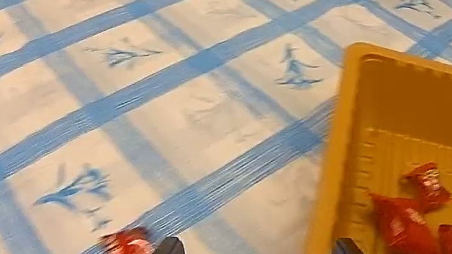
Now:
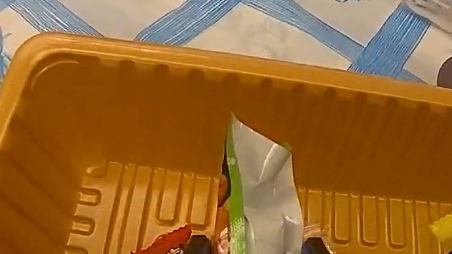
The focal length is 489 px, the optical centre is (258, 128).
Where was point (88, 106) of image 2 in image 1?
[381, 87]
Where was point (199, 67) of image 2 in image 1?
[448, 72]
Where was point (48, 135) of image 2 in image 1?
[361, 97]
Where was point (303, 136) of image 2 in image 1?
out of view
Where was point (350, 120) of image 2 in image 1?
out of view
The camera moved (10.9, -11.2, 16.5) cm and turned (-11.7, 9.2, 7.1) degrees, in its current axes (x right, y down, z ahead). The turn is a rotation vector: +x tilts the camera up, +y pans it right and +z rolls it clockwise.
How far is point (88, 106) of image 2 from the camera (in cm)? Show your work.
Same point in image 1: (381, 87)
Lens distortion: too large to triangulate
Depth ~ 22.0 cm
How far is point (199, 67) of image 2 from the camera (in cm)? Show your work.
Same point in image 1: (448, 72)
Lens distortion: too large to triangulate
Depth ~ 20.8 cm
